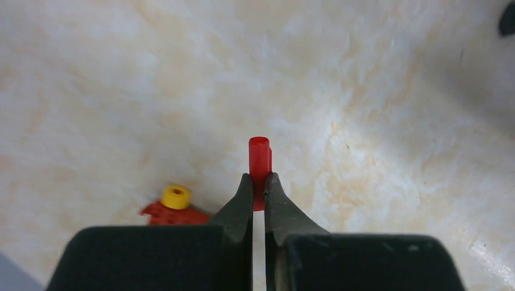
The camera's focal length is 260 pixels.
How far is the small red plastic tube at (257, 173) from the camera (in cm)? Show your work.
True span ≈ 1.1 cm
Endpoints: (249, 174), (269, 173)
Apparent span = sqrt((269 - 249)^2 + (174 - 173)^2) = 20 px
Depth = focal length * true span / apparent span = 260 * 1.1 / 20 = 14.3 cm
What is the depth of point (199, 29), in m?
0.247
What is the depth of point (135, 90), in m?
0.268
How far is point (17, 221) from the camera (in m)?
0.327
